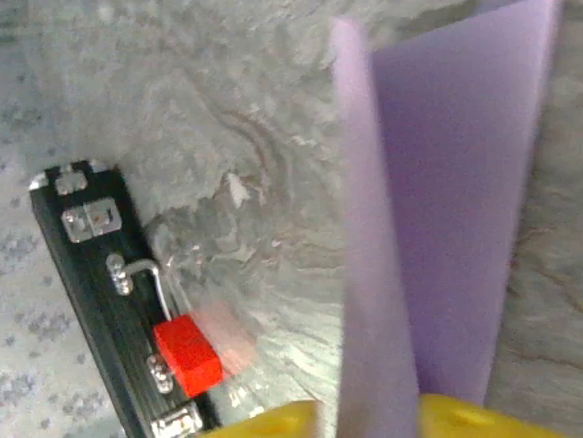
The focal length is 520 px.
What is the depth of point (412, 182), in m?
0.134
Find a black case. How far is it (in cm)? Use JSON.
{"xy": [115, 319], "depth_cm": 43.9}
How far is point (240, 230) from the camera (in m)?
0.272
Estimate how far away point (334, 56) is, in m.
0.159
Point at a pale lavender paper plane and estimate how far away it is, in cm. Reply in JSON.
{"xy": [439, 107], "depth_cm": 12.1}
